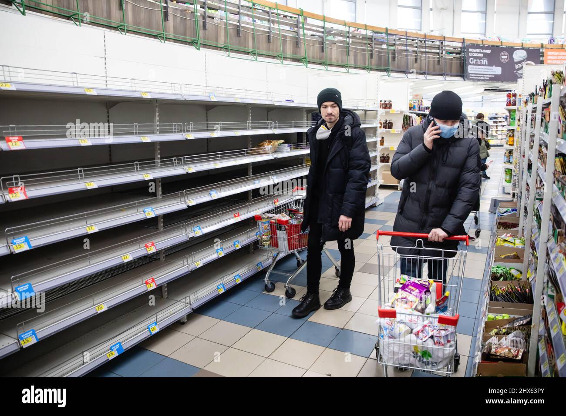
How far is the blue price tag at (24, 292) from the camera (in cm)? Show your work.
Opposite edges: (16, 294), (33, 288)
Physical span ≈ 10.1 cm
Apparent span = √((33 - 16)² + (294 - 288)²) = 18 px
Focal length ≈ 410 px
Distance from the camera = focal length × physical span / apparent span = 410 × 10.1 / 18 = 230.1 cm
